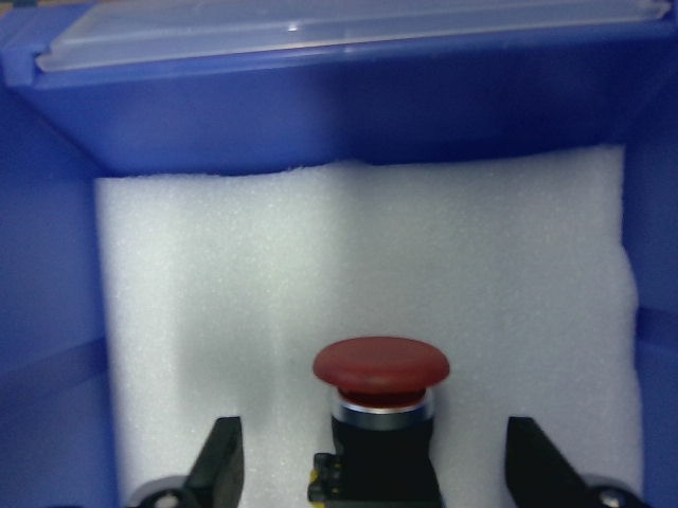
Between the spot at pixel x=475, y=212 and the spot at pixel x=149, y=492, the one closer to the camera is the spot at pixel x=149, y=492.
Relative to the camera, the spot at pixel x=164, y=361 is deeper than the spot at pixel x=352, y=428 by 3.2 cm.
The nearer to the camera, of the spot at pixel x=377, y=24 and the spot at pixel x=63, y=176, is the spot at pixel x=377, y=24.
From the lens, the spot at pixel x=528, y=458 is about 13.2 cm away.
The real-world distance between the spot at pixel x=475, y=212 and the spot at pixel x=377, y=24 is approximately 6.5 cm.
